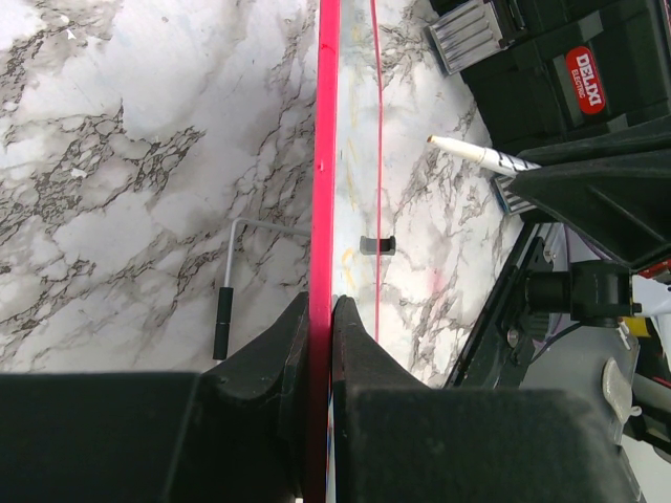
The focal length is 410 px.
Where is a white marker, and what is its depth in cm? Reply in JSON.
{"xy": [493, 159], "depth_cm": 21.4}
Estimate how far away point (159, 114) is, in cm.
28.4
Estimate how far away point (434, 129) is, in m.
0.503
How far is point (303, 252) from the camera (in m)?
0.359
